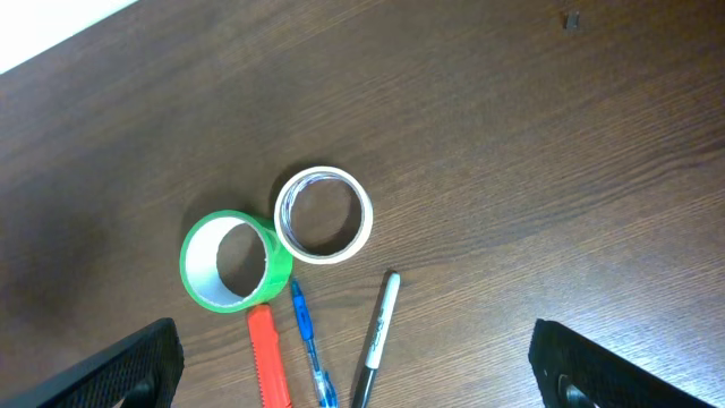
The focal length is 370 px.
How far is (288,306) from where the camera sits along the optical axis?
35.8 cm

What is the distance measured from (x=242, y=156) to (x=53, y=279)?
258 millimetres

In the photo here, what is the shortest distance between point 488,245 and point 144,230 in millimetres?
356

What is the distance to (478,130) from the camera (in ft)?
1.143

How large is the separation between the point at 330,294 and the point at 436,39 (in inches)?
10.75

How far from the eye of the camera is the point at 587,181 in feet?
1.070

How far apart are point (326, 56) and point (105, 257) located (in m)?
0.325

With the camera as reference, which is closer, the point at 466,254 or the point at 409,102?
the point at 466,254

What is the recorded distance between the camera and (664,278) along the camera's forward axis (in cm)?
30.6

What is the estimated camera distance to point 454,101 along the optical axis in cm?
35.6

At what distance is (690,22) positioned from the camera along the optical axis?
328mm

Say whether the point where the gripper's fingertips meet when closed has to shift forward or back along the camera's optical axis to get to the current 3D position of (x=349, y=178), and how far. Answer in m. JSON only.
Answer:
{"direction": "forward", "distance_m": 0.242}

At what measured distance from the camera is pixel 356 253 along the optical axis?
35.3 cm

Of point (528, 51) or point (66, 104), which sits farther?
point (66, 104)

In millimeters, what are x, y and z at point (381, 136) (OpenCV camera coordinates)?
(22, -65, 364)

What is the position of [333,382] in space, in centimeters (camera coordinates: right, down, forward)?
(-2.4, 16.7, 34.1)

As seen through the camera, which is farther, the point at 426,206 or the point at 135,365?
the point at 426,206

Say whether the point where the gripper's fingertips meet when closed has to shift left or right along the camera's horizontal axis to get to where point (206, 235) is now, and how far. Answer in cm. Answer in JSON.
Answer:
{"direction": "left", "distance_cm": 14.2}

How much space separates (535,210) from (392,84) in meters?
0.181

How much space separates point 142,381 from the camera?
0.256 ft

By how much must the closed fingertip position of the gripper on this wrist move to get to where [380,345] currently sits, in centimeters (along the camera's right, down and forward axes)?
(1.9, 9.3, 23.4)

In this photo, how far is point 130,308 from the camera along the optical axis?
386 mm

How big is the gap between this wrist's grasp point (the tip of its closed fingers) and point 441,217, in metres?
0.262

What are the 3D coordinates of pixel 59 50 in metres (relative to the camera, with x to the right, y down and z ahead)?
(-0.368, -0.187, 0.447)

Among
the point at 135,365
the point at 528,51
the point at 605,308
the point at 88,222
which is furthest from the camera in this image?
the point at 88,222

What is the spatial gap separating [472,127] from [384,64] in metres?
0.110

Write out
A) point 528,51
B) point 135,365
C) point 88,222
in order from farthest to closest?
1. point 88,222
2. point 528,51
3. point 135,365
